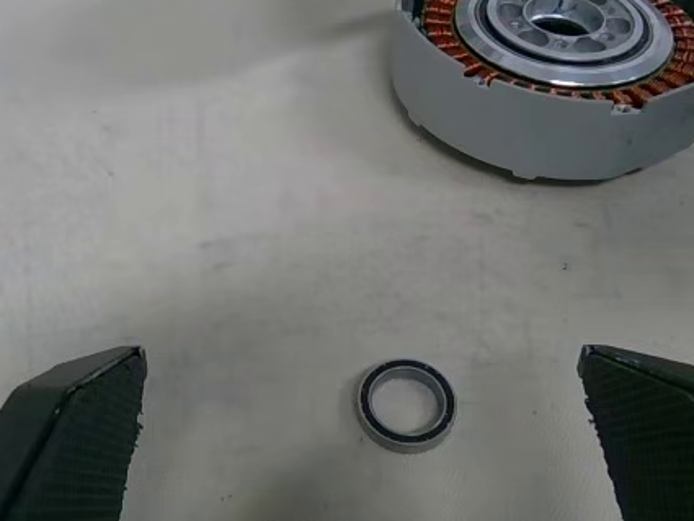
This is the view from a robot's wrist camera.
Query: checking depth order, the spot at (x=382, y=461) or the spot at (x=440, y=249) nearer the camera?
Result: The spot at (x=382, y=461).
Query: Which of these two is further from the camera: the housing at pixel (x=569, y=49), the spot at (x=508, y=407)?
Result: The housing at pixel (x=569, y=49).
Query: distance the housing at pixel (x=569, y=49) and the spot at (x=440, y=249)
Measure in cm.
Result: 6.4 cm.
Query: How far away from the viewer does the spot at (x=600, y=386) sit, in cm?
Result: 9.6 cm.
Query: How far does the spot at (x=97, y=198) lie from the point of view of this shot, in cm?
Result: 16.0 cm.
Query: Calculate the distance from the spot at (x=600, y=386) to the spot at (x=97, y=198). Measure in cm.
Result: 12.3 cm.
